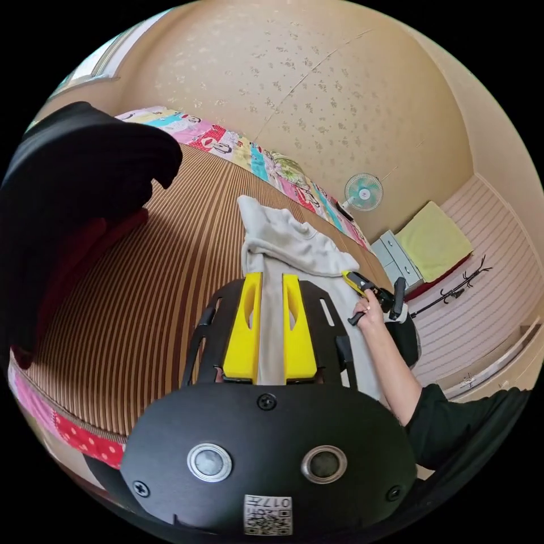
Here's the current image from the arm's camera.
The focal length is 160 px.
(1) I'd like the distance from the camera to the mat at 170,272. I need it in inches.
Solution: Roughly 9.4 inches
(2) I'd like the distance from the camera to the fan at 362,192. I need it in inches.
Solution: Roughly 51.6 inches
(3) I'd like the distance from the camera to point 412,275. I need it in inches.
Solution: Roughly 67.9 inches
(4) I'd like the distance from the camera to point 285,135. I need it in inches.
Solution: Roughly 43.0 inches
